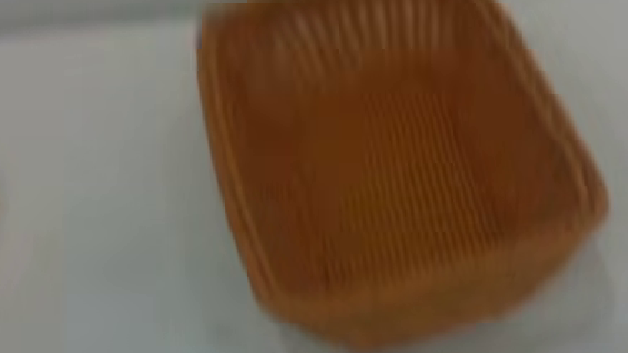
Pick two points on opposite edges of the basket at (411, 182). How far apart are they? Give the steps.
Physical size ≈ 19.0 cm
Edges: (227, 207), (551, 92)
Size in pixels = √((551 - 227)² + (207 - 92)²) = 344 px
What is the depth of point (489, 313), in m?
0.513
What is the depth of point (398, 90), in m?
0.629
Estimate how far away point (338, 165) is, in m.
0.607
